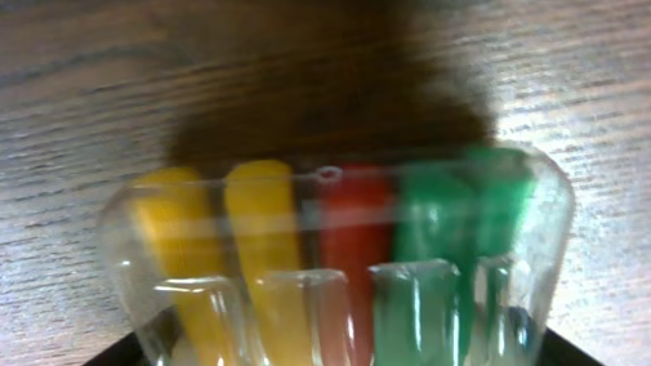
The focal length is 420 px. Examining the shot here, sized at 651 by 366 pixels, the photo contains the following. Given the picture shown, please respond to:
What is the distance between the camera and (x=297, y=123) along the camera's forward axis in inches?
2.90

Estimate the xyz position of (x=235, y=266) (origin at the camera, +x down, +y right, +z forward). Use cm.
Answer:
(1.2, -1.3, 6.2)

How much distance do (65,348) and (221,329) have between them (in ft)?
0.202

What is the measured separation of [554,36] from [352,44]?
0.112 ft

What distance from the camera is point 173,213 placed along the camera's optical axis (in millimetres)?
61

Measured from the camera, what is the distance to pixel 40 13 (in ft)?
0.210

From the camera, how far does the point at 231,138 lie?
75 mm

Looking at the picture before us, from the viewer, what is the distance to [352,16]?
0.213 feet

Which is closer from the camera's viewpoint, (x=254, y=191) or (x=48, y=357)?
(x=254, y=191)

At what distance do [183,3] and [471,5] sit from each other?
45mm

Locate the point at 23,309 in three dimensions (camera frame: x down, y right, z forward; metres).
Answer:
(0.028, -0.067, 0.095)

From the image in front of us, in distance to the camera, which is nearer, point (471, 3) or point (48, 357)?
point (471, 3)

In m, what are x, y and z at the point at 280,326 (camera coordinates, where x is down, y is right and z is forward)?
(0.022, -0.007, 0.064)

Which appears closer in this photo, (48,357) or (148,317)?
(148,317)

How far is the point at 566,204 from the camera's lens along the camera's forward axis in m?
0.083

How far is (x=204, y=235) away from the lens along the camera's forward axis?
0.061m

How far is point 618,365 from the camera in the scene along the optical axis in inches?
4.43

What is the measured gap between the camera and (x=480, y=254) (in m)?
0.061

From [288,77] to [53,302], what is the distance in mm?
73

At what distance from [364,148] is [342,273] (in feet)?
0.083
